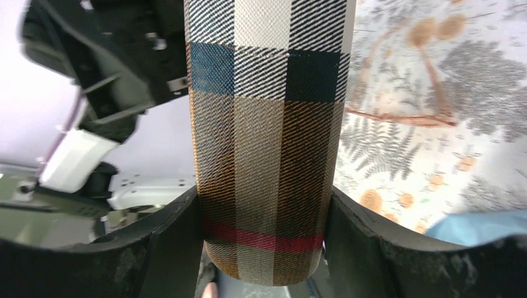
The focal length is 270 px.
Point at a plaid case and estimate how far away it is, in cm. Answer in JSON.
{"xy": [268, 123], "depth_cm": 9.7}
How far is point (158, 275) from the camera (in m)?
0.073
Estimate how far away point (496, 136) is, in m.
0.251
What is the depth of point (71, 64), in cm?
17.5
